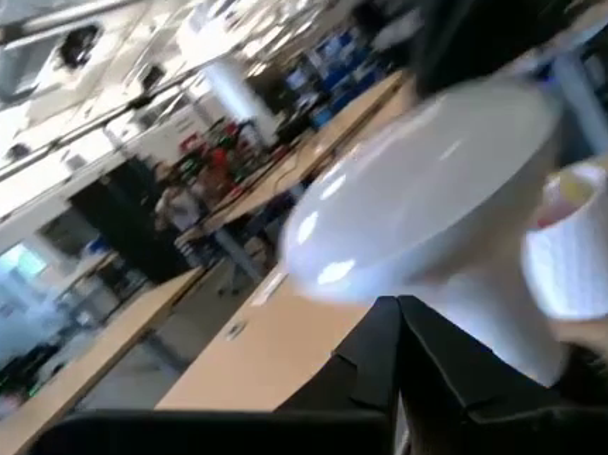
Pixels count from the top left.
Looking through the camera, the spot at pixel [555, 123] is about 0.12 m away.
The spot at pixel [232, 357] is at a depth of 1.06 m.
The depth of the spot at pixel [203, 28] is 5.20 m.
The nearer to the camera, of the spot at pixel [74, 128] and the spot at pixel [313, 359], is the spot at pixel [313, 359].
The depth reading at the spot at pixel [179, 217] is 3.63 m.
